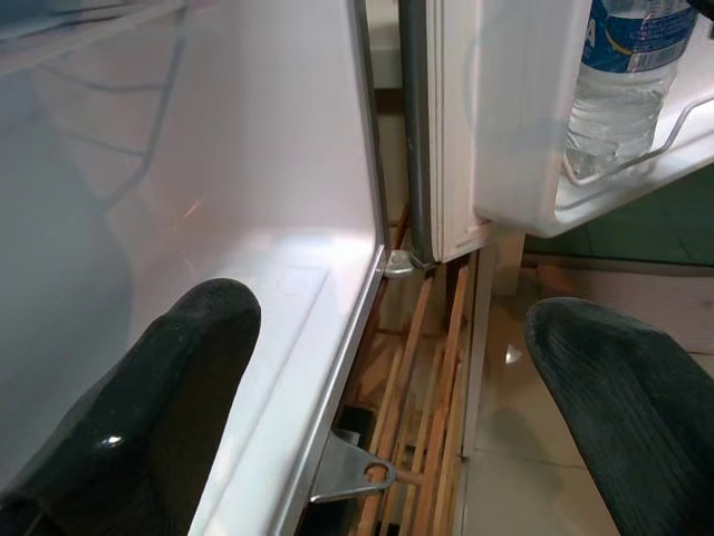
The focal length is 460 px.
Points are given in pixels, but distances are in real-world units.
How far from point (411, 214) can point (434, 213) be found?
22 millimetres

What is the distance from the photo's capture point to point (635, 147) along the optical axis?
1.021 feet

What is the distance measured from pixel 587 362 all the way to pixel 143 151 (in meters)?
0.351

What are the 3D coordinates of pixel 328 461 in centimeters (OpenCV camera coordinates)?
(-1.8, 10.9, 25.5)

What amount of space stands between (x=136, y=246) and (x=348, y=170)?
0.587 feet

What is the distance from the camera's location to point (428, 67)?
26.6 cm

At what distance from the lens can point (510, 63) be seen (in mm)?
252

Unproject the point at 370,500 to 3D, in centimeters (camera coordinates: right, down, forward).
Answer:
(0.6, 13.0, 25.4)

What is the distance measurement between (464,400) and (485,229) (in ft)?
1.518

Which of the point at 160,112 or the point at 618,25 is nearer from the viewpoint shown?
the point at 618,25

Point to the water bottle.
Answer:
(625,84)

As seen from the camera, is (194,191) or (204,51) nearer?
(204,51)

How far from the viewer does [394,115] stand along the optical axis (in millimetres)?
302

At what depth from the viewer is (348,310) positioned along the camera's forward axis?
1.045 feet

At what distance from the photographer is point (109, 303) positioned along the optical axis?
330 millimetres

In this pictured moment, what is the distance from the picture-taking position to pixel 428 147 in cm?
30.0

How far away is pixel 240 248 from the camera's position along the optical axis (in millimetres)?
376

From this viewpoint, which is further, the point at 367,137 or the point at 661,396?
the point at 367,137
